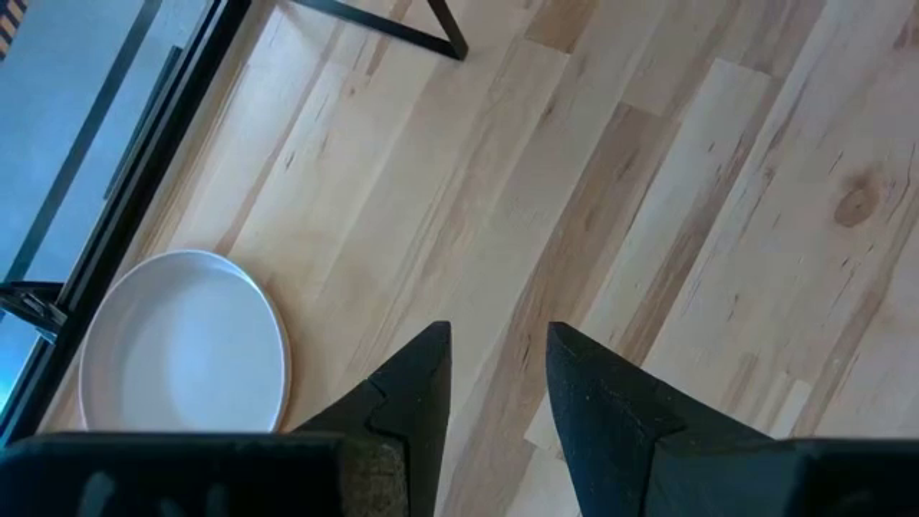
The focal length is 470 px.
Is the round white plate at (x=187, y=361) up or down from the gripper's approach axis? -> down
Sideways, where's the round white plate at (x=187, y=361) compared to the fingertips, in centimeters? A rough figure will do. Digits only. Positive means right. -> -23
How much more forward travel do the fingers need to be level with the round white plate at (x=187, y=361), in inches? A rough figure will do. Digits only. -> 9
